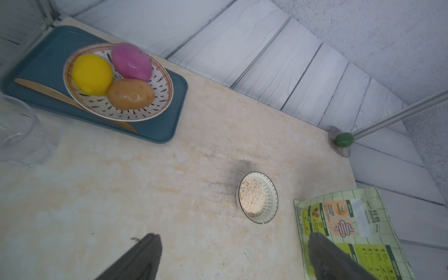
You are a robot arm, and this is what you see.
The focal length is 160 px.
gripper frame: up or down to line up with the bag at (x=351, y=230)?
down
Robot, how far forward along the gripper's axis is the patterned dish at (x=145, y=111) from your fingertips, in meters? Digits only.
0.290
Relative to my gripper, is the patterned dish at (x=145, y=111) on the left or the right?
left
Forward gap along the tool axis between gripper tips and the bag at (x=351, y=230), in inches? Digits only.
6.8
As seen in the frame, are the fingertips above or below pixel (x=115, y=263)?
above
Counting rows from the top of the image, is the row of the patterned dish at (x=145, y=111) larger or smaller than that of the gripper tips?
smaller
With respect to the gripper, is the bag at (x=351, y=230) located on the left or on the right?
right
